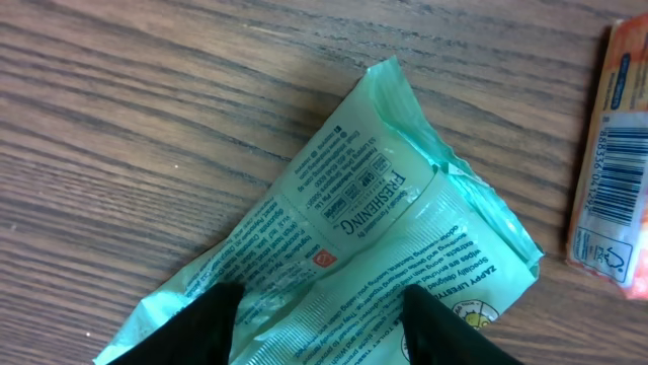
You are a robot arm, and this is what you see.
camera image wise should i go up or down to be aiming at the green packet
Tell me briefly. Answer: Up.
Tell me the distance between the camera and the green packet. Roughly is fine. Tell me briefly. Answer: 3in or so.
